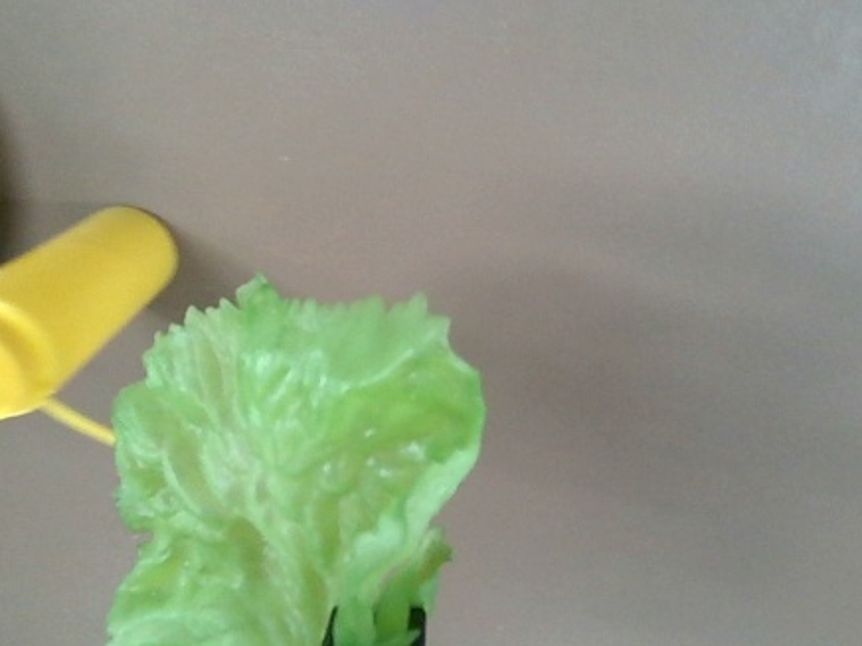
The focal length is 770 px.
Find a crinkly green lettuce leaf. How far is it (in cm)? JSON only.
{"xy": [297, 437], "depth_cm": 14.0}
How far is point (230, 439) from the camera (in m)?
0.144
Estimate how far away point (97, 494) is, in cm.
45.0
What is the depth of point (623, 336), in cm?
39.3
